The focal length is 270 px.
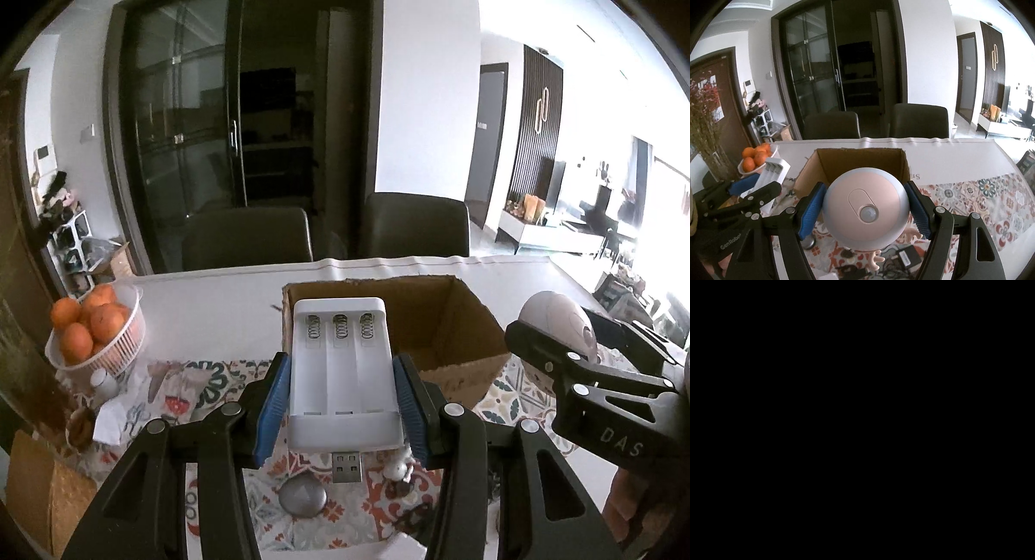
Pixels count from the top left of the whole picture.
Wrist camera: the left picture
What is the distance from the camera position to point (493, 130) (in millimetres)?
2364

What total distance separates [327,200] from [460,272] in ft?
3.877

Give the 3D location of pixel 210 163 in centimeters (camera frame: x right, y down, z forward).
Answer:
(-74.3, -73.0, 123.8)

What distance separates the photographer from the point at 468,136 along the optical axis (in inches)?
48.46

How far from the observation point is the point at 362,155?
1326 mm

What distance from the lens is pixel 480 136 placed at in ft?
8.779

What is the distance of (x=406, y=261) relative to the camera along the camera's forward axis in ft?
2.189

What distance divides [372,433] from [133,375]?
0.318 meters

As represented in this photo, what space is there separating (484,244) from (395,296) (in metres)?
2.673

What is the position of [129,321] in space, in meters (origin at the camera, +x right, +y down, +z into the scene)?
(-0.372, 0.049, 0.353)

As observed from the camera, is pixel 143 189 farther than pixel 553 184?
No

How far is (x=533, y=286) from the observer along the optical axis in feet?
1.965

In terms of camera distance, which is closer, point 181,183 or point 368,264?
point 368,264

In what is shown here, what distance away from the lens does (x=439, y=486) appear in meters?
0.246

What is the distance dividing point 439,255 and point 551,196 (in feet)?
9.095

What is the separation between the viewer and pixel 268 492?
241mm

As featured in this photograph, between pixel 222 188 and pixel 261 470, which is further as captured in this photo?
pixel 222 188

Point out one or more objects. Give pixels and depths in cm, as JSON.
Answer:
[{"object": "open cardboard box", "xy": [452, 328], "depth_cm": 36.2}, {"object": "round pink sensor light", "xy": [556, 319], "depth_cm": 11.0}, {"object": "white battery charger", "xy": [343, 380], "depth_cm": 11.3}]
